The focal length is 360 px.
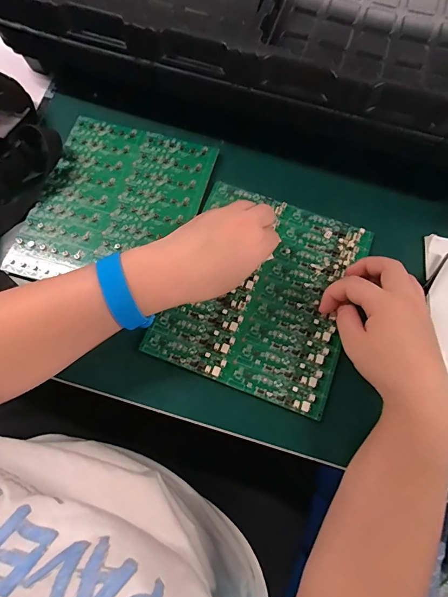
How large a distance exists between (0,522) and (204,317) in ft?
0.684

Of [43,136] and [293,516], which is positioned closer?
[43,136]

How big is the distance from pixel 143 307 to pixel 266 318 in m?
0.123

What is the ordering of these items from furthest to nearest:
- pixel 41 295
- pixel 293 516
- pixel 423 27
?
pixel 293 516 → pixel 423 27 → pixel 41 295

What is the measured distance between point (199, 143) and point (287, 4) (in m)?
0.166

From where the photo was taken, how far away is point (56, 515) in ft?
0.778

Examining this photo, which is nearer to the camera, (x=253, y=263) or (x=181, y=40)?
(x=253, y=263)

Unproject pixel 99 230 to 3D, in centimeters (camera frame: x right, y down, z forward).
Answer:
(-12.7, -7.0, 36.8)

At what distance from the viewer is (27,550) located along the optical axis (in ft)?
0.697

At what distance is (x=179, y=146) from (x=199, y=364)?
0.243 metres

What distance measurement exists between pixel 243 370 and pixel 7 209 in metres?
0.298

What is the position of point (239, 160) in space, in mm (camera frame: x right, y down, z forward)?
(18, -157, 407)

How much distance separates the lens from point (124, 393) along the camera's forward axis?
0.329m

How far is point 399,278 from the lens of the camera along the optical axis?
0.310 meters

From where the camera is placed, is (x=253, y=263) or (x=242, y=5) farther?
(x=242, y=5)

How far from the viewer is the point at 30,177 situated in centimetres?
39.0

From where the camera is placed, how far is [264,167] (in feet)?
1.317

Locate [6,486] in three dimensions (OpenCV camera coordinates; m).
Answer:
(-0.141, 0.122, 0.233)

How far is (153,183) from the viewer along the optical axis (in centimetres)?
38.7

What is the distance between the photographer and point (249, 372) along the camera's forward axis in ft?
1.081

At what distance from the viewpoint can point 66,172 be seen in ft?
1.278

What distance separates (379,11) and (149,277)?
0.377 meters

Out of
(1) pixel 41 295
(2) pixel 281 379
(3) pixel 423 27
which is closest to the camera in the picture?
(1) pixel 41 295
